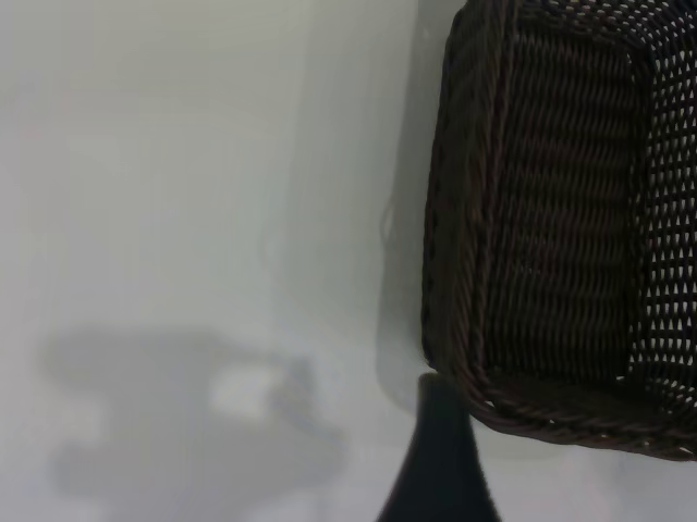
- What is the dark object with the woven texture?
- A basket
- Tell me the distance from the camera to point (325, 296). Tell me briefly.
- 422 mm, roughly.
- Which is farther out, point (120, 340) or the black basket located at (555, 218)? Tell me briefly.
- The black basket located at (555, 218), I'd say.
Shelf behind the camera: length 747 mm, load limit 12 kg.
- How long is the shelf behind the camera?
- The shelf behind the camera is 747 mm long.
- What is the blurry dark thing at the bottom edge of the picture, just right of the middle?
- Probably a gripper finger
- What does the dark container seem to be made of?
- Woven wicker or plastic strands
